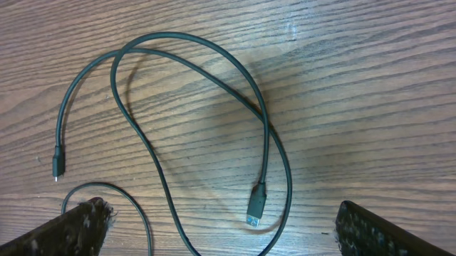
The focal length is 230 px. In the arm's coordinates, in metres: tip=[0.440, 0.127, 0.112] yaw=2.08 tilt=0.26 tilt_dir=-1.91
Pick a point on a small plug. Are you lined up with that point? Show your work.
Small plug: pixel (257, 201)
Where the gripper would land: (249, 136)
Offset right in the image ~ 0.010 m
Offset up in the image ~ -0.060 m
Image right, in the arm's axes = (cos(yaw), sin(yaw)) = (cos(2.08), sin(2.08)) = (-0.487, 0.873)
Image up, in the arm's axes = (-sin(yaw), cos(yaw)) = (-0.873, -0.487)
Move = offset right * image right + offset up * image up = 0.010 * (-0.487, 0.873) + (-0.060) * (-0.873, -0.487) = (0.048, 0.038) m
Goal = tip + move = (0.440, 0.127) + (0.048, 0.038) = (0.488, 0.165) m
Length of the move = sqrt(0.048**2 + 0.038**2) = 0.061 m
Lined up (within 0.02 m)? 0.061 >= 0.02, so no
